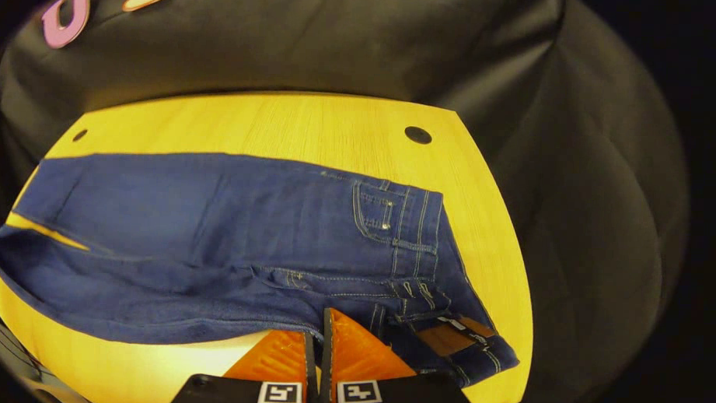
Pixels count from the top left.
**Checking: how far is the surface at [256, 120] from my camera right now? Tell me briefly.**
It's 446 millimetres away.

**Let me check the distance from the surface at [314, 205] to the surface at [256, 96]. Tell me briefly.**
About 384 millimetres apart.

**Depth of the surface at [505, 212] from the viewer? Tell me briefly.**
386 millimetres or so.

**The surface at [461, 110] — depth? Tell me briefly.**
Approximately 605 millimetres.

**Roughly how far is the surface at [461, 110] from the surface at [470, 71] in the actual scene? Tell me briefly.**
About 135 millimetres, straight-line.

